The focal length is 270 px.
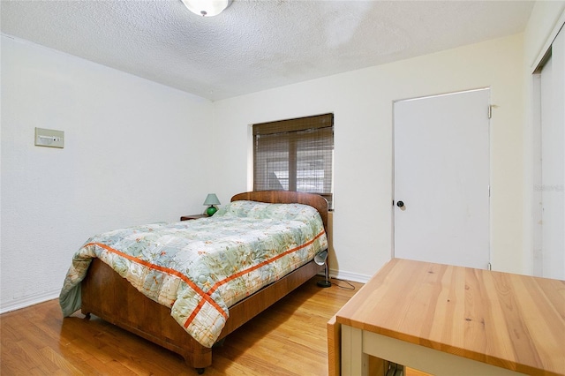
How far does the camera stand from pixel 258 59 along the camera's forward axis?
9.39 ft

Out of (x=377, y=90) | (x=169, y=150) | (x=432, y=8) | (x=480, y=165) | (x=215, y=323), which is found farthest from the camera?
(x=169, y=150)

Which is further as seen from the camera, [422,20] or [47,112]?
[47,112]

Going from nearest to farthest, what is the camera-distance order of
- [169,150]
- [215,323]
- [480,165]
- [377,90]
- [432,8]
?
1. [215,323]
2. [432,8]
3. [480,165]
4. [377,90]
5. [169,150]

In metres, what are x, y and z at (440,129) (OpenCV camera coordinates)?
(1.55, -0.58, 2.71)

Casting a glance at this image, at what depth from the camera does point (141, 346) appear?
1.89 meters

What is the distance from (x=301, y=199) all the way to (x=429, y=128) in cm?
158

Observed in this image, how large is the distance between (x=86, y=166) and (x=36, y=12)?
4.54 feet

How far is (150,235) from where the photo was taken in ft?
6.73

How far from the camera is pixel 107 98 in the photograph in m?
3.06

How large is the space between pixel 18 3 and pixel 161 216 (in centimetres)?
237

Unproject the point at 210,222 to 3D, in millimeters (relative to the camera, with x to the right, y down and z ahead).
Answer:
(-758, 368, 2896)

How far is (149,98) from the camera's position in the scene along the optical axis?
3.46 meters

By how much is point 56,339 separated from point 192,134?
2795 millimetres

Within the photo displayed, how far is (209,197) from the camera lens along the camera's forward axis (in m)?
3.95

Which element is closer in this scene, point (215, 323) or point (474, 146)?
point (215, 323)

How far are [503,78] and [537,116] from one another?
1.75 ft

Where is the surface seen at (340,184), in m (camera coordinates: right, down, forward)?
(0.68, -0.05, 3.24)

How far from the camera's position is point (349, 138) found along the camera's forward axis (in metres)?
3.18

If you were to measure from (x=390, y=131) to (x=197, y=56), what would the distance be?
7.07 feet

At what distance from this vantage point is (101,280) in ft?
6.74

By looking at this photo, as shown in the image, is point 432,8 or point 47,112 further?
point 47,112

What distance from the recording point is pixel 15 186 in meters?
2.44
